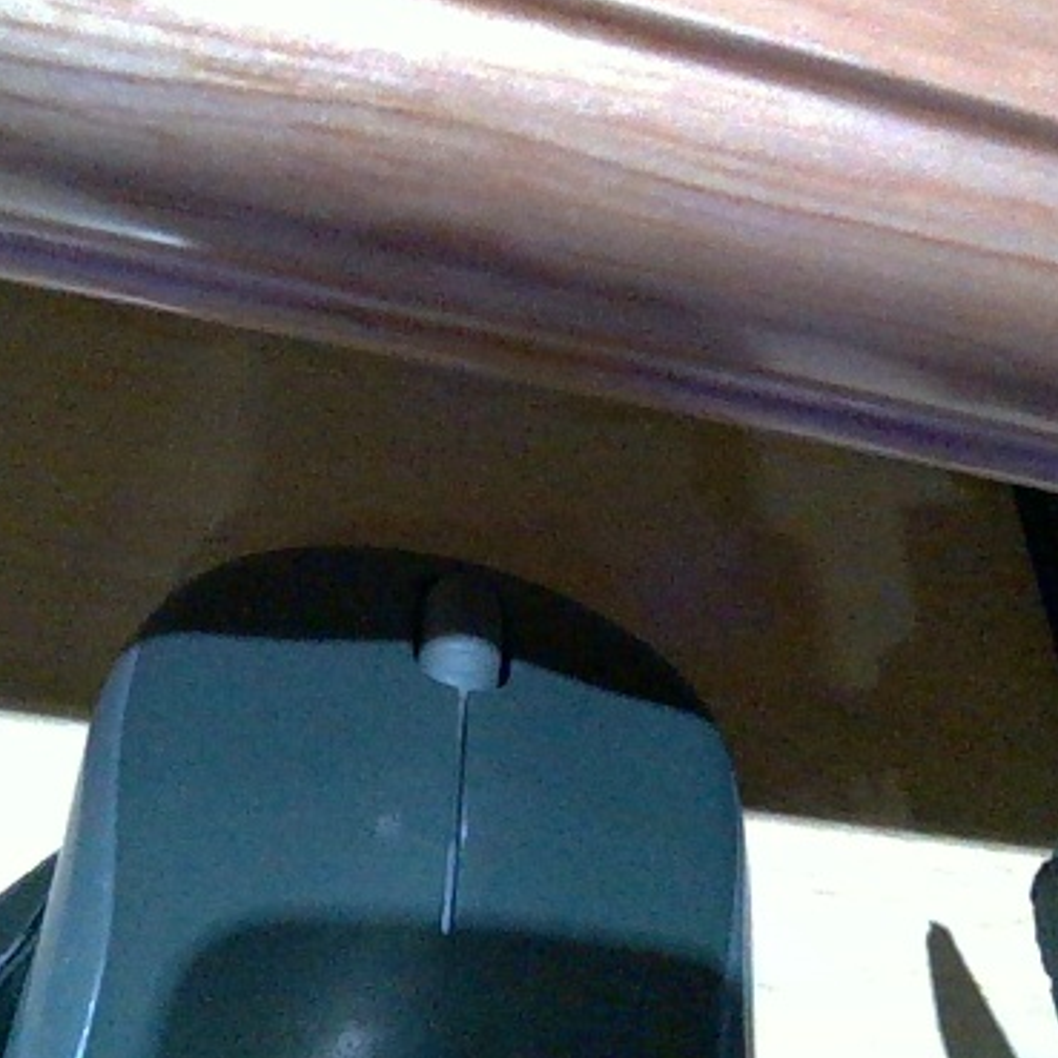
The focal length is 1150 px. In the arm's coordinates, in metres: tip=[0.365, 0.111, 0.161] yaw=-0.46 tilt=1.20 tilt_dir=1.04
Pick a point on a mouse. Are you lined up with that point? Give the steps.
Mouse: pixel (394, 996)
Going straight down, the gripper lands at: (558, 888)
Offset right in the picture ≈ -0.016 m
Offset up in the picture ≈ -0.016 m
Picture right, in the arm's axes = (cos(yaw), sin(yaw)) = (cos(-0.46), sin(-0.46)) = (0.896, -0.444)
Picture up, in the arm's axes = (-sin(yaw), cos(yaw)) = (0.444, 0.896)
Move = offset right × picture right + offset up × picture up = -0.016 × (0.896, -0.444) + (-0.016) × (0.444, 0.896) = (-0.021, -0.007) m
Goal = tip + move = (0.365, 0.111) + (-0.021, -0.007) = (0.344, 0.104) m
Distance to move = √((-0.021)² + (-0.007)²) = 0.022 m
Lined up (within 0.02 m)? 0.022 ≥ 0.02, so no
